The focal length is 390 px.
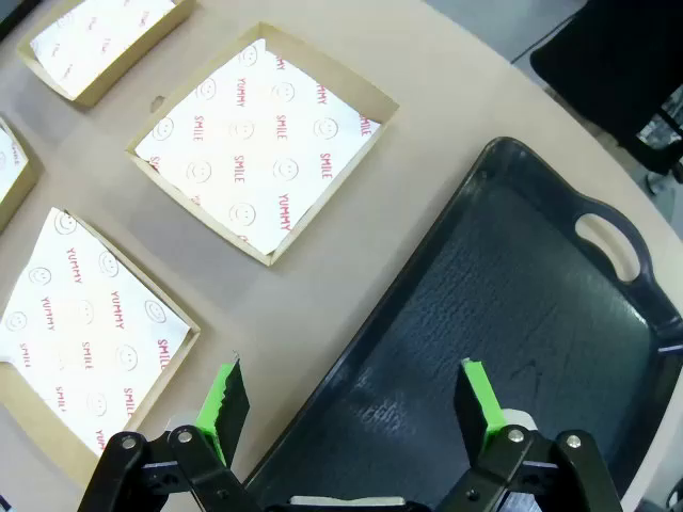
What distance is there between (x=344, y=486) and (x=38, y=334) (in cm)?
24.5

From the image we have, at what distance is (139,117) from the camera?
0.256 meters

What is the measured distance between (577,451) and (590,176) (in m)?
0.313

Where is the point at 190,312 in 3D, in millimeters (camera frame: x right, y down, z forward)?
(-100, 31, 240)

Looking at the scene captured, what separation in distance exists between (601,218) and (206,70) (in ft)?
1.160

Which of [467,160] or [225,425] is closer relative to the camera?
[225,425]

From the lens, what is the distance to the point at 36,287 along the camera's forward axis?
0.207 metres

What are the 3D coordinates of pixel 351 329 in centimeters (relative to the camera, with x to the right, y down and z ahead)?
(0.6, 4.2, 25.1)

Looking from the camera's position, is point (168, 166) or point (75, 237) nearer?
point (75, 237)

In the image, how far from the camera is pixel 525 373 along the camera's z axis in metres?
0.257

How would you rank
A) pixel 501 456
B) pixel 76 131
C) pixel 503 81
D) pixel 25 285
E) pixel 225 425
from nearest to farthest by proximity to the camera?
pixel 501 456
pixel 225 425
pixel 25 285
pixel 76 131
pixel 503 81

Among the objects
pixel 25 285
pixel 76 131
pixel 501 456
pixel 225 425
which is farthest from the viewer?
pixel 76 131

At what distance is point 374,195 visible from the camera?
0.268 meters

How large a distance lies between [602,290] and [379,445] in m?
0.225

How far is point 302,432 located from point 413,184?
0.187m

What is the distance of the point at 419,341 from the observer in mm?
251

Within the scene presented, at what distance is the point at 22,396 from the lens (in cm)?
20.9

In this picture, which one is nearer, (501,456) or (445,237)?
(501,456)

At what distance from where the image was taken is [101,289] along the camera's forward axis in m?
0.231

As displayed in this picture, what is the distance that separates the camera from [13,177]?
0.721ft

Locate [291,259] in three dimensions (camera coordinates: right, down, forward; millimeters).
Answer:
(-33, -4, 253)

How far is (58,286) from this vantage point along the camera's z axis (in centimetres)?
21.6

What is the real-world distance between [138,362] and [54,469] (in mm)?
124
